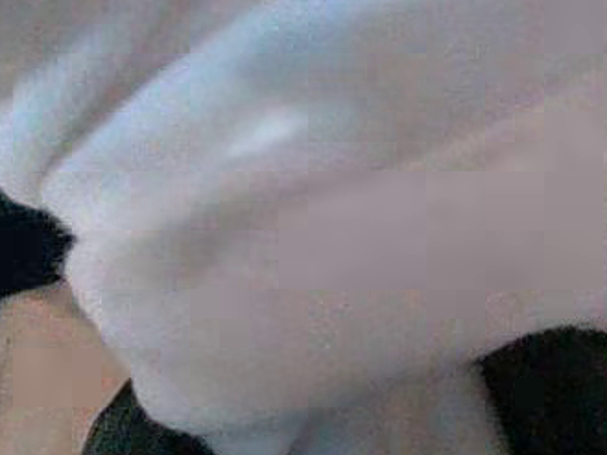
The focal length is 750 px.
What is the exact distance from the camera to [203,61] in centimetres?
5.8

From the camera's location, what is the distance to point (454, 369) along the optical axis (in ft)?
0.198

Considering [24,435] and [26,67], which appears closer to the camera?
[26,67]

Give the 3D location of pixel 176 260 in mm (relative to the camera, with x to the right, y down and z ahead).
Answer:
(-10, 3, 58)

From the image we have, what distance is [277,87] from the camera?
0.184ft

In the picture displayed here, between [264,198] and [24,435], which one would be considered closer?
[264,198]

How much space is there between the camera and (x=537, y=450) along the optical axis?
58mm

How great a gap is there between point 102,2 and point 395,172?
1.01 inches

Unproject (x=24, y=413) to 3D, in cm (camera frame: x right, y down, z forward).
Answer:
(-32.1, 21.5, 85.3)

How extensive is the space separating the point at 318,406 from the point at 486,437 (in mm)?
14

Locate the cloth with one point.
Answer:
[419, 185]

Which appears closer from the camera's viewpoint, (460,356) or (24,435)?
(460,356)

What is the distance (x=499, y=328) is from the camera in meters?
0.060

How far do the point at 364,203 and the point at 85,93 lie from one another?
0.024 meters

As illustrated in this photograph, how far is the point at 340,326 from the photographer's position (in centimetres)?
5.7

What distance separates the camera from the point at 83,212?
62 millimetres

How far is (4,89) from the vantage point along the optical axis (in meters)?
0.062
